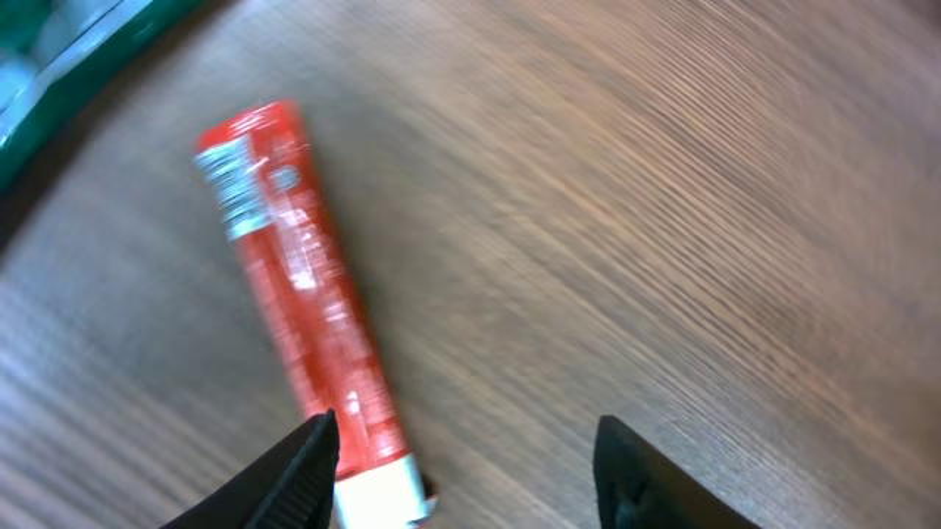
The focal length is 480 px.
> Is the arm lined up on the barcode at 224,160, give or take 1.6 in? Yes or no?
No.
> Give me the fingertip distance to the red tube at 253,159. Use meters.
About 0.113 m.
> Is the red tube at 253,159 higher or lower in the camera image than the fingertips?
Higher.
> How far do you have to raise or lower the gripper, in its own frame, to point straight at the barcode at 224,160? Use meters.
Up by 0.038 m.
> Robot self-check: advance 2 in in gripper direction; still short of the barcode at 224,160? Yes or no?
Yes.
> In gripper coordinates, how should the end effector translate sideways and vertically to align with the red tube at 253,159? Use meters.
Left by 0.069 m / up by 0.038 m.
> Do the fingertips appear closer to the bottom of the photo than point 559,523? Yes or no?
No.
